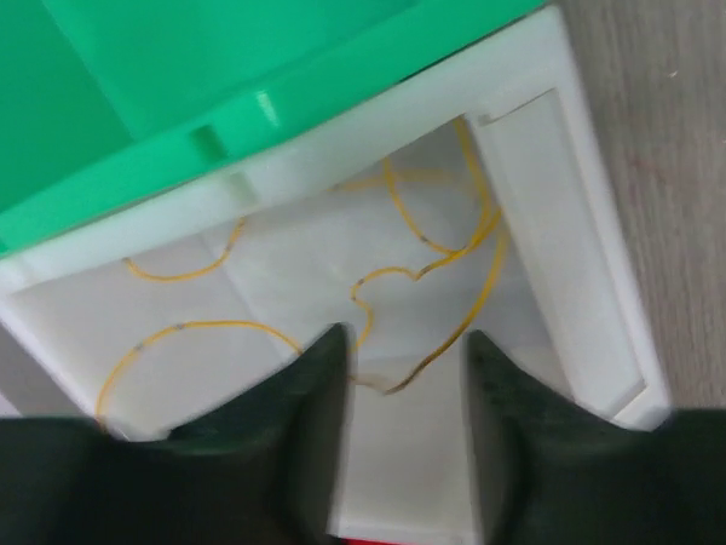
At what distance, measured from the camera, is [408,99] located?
9.7 cm

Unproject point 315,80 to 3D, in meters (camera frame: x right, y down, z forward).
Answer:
(-0.008, -0.033, 0.091)

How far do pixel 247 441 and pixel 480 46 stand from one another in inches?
3.24

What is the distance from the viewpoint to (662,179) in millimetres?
141

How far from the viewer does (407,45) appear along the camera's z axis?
0.312ft

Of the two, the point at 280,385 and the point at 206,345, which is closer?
the point at 280,385

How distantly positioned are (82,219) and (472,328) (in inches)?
5.27

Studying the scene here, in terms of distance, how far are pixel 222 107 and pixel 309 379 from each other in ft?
0.170

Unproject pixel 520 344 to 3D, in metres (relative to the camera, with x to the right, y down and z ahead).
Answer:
(0.060, 0.027, 0.193)

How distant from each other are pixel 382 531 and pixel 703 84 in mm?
155

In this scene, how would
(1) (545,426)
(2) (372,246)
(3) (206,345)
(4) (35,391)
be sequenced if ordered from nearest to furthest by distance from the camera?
(1) (545,426) → (2) (372,246) → (3) (206,345) → (4) (35,391)

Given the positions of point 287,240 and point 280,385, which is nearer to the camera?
point 280,385

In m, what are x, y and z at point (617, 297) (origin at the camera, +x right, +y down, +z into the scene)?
(0.067, 0.007, 0.130)

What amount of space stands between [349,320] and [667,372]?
125 mm

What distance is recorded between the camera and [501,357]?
11.1cm

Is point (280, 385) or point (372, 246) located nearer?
point (280, 385)

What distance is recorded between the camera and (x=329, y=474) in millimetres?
111

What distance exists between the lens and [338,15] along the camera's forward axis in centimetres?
15.2

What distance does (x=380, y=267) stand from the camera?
20.2cm

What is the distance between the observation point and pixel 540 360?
191mm

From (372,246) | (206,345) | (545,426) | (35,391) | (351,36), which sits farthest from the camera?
(35,391)

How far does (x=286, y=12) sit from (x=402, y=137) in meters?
0.086

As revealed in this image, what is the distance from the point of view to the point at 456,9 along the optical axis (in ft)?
0.317
